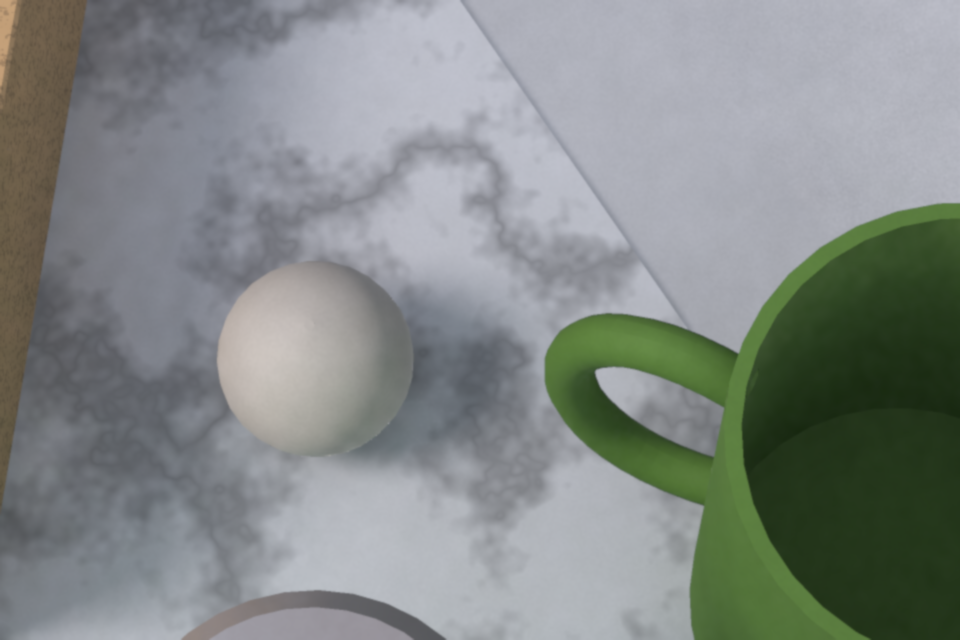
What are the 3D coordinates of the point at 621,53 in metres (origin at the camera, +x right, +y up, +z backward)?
(0.031, 0.059, -0.656)

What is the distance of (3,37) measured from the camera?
23.12 inches

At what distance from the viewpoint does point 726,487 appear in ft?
1.679

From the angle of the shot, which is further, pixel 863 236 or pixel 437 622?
pixel 437 622

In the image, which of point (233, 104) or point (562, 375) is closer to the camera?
point (562, 375)

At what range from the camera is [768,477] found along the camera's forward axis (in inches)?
24.24

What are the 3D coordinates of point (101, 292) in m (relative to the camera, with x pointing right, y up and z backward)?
(-0.081, 0.006, -0.636)

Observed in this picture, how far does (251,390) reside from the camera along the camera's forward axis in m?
0.594

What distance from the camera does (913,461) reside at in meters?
0.617

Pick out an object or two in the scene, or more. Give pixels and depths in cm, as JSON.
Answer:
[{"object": "mug", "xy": [810, 439], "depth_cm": 61.9}]

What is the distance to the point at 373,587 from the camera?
613mm

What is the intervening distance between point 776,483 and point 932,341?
0.052 meters

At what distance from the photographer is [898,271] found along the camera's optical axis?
544mm

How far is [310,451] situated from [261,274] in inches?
2.06

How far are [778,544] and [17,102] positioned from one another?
0.589 feet

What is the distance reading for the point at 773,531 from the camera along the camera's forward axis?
61.2 centimetres

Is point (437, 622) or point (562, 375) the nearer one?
point (562, 375)

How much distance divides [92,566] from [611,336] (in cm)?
14.0
